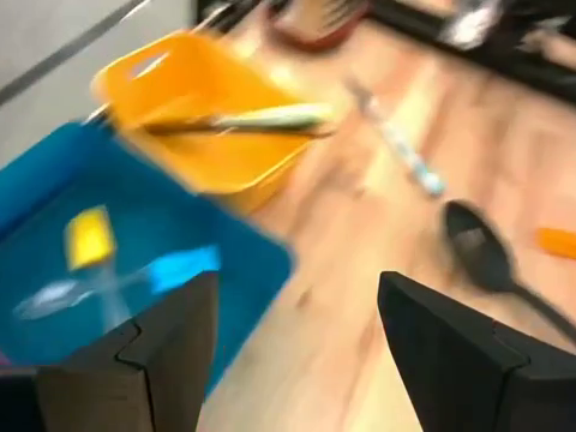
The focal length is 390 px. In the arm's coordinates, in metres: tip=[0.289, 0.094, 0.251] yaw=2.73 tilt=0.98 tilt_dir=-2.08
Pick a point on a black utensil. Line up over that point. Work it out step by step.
Black utensil: at (475, 245)
Where the gripper would land: (238, 422)
Offset right in the picture ~ 0.242 m
Offset up in the picture ~ 0.167 m
Picture right, in the arm's axes = (cos(yaw), sin(yaw)) = (cos(2.73), sin(2.73)) = (-0.916, 0.400)
Picture up, in the arm's axes = (-sin(yaw), cos(yaw)) = (-0.400, -0.916)
Move = offset right * picture right + offset up * picture up = 0.242 * (-0.916, 0.400) + 0.167 * (-0.400, -0.916) = (-0.288, -0.056) m
Target = tip + move = (0.289, 0.094) + (-0.288, -0.056) = (0.001, 0.038) m
Length of the move = sqrt((-0.288)**2 + (-0.056)**2) = 0.293 m
Lined up before moving (within 0.02 m)? 0.293 >= 0.02, so no
